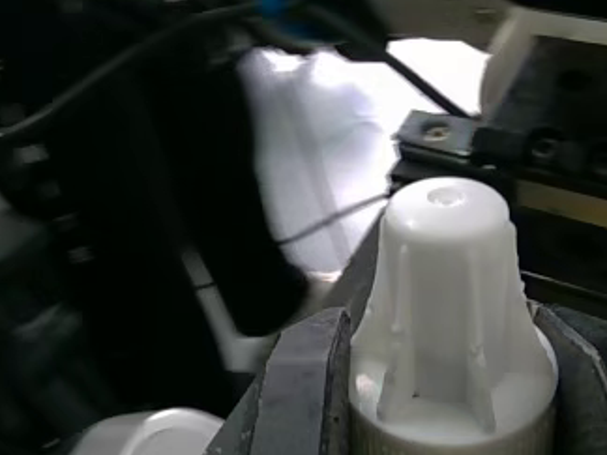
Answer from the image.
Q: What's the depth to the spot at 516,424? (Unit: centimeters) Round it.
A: Somewhere near 8cm.
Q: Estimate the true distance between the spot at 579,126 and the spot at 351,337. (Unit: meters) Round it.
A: Just about 0.06m.
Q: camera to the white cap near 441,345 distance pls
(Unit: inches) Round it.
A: It's about 3in away.
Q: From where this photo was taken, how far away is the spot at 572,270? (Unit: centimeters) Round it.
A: 13cm from the camera.
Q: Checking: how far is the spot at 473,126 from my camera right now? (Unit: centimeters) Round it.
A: Roughly 14cm from the viewpoint.
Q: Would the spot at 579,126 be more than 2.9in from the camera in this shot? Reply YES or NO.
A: YES
